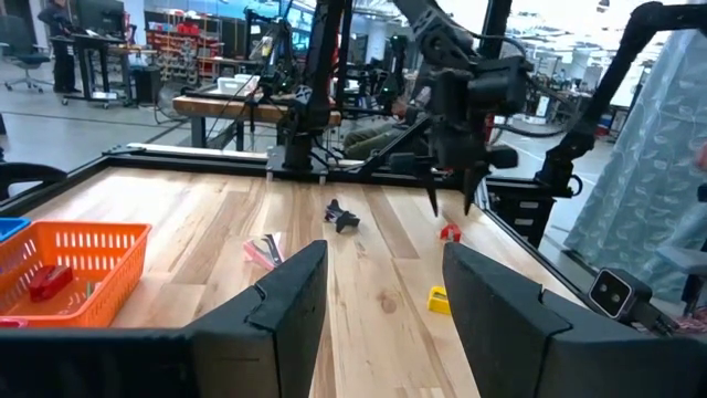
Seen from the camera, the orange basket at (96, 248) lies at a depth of 38 centimeters.
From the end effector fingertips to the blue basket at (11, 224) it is 42 centimeters.
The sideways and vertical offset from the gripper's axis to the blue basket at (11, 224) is 35 centimeters left and 8 centimeters down.
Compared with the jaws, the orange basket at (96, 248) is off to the left.
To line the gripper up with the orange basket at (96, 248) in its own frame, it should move 29 centimeters left and 12 centimeters down.
